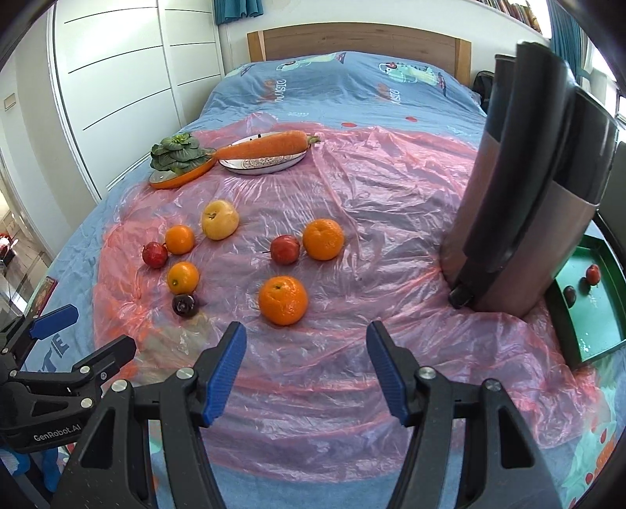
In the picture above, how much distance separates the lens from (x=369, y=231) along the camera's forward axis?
0.272 meters

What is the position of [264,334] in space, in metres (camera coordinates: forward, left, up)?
(0.205, 0.036, -0.063)

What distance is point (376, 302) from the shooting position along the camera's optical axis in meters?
0.214

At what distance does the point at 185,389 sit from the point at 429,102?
1.263 m

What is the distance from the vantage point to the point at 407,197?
0.978ft

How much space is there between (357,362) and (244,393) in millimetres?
94

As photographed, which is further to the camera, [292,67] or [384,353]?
[292,67]

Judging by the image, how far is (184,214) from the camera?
0.339 metres

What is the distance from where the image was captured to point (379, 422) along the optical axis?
14.4 cm

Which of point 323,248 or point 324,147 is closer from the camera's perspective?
point 323,248

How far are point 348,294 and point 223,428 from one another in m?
0.163

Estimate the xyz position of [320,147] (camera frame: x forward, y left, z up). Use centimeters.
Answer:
(44.5, -3.0, 23.3)

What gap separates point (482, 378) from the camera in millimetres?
144

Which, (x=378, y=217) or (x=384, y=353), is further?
(x=378, y=217)

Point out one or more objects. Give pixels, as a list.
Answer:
- green tray (599, 313)
- dark plum (570, 295)
- red fruit (593, 273)

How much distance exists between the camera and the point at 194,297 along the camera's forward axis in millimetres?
233

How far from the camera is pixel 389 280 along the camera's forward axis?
0.750 feet

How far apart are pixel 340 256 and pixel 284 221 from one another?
88 millimetres
